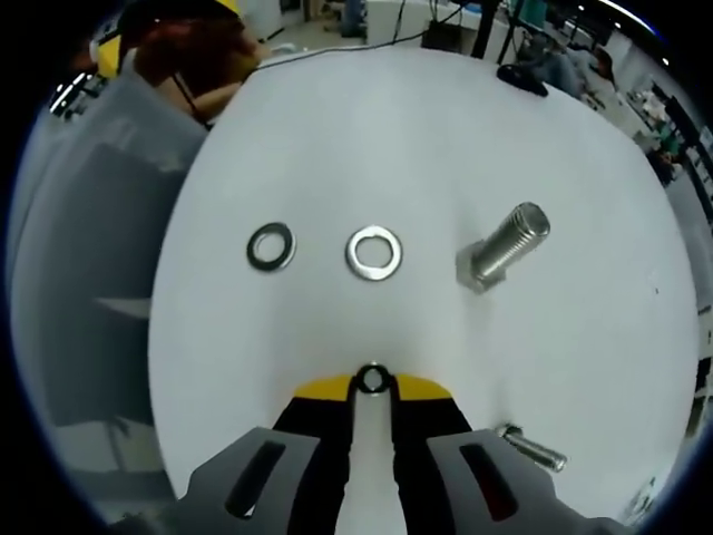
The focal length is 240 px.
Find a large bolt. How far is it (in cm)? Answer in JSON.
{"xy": [484, 261], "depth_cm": 11.6}
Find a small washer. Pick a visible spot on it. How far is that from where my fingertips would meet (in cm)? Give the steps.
Where the fingertips would meet: pixel (370, 380), depth ≈ 12.5 cm
Small washer: pixel (368, 272), depth ≈ 13.9 cm
Ahead = object depth - fingertip depth = 13.9 - 12.5 = 1.4 cm
Right of the fingertips ≈ -0.2 cm
Down from the fingertips ≈ -6.2 cm
Total distance = √(ahead² + right² + down²) = √(1.4² + (-0.2)² + (-6.2)²) = 6.4 cm
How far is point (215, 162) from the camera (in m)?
0.179
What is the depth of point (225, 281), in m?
0.140
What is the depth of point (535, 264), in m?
0.139
